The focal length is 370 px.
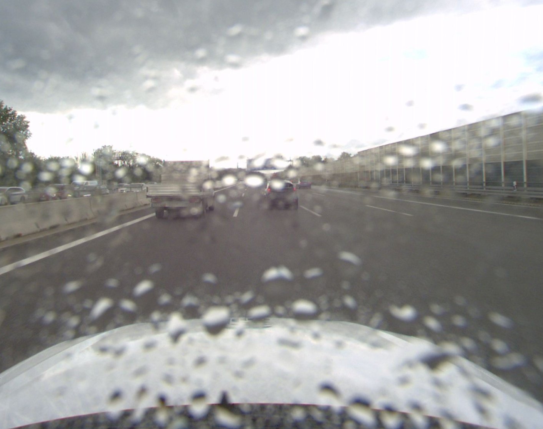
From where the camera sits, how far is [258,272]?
6.27m

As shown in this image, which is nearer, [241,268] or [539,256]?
[241,268]

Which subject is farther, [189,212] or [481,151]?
[481,151]

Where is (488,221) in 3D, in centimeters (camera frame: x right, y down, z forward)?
(736, 17, 1381)

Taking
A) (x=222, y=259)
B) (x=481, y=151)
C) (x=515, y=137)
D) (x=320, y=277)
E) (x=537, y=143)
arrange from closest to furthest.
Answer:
(x=320, y=277) < (x=222, y=259) < (x=537, y=143) < (x=515, y=137) < (x=481, y=151)

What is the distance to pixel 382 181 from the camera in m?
50.0

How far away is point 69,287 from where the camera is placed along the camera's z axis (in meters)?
5.26

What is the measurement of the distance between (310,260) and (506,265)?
3308 mm

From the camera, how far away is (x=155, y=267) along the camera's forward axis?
653 centimetres

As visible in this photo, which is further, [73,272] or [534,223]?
[534,223]

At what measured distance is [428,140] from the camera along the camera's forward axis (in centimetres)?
3683

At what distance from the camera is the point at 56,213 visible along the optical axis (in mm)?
11192

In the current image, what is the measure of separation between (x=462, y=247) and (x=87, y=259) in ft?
25.9

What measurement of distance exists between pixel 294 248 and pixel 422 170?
109ft

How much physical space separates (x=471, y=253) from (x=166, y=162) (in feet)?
34.7

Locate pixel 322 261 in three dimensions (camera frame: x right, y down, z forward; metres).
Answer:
(0.90, 0.82, 7.13)

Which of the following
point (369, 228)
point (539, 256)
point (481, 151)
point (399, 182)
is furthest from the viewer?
point (399, 182)

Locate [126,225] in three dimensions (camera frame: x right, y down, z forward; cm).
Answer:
(-499, 36, 1239)

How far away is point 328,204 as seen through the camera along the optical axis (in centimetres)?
2269

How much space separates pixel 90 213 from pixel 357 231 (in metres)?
9.56

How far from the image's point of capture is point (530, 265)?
6.95 m

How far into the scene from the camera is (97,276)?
5794 mm

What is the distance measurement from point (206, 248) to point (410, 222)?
26.3 ft
